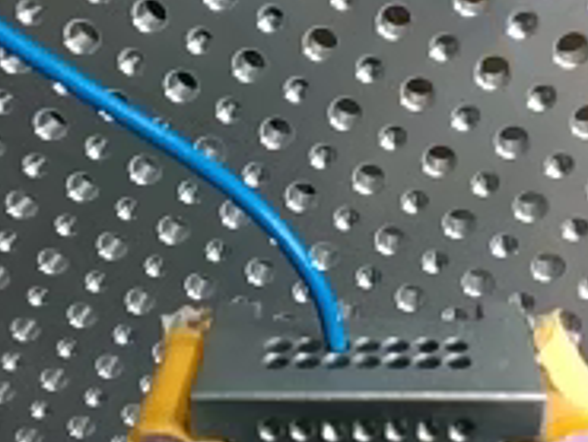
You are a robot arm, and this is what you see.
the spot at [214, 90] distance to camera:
0.257 meters.
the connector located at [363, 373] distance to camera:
0.111 meters.
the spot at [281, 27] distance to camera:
0.246 meters.
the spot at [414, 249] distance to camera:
0.270 meters.
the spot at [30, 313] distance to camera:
0.303 meters.
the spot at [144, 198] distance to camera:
0.276 meters.
